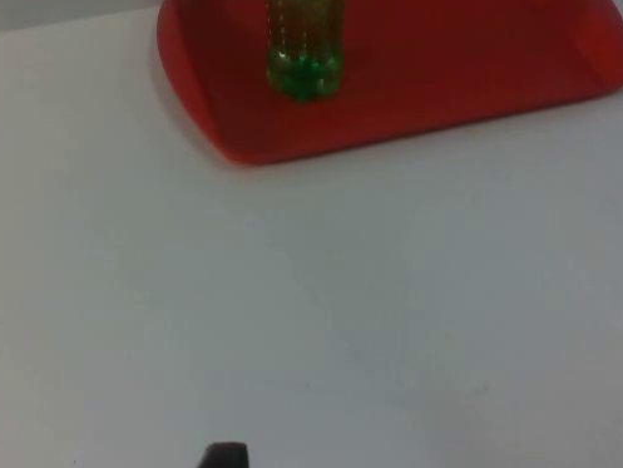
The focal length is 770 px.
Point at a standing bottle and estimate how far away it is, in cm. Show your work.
Position in the image: (302, 44)
Edge pixels: (267, 35), (342, 35)
Apparent span = 342 - 267 = 75 px
Real span ≈ 5.8 cm
Depth = focal length × real span / apparent span = 770 × 5.8 / 75 = 59.5 cm
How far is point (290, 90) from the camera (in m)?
0.62
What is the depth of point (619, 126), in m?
0.60
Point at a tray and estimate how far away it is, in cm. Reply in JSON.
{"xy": [453, 82], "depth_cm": 63.4}
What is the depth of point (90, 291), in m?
0.51
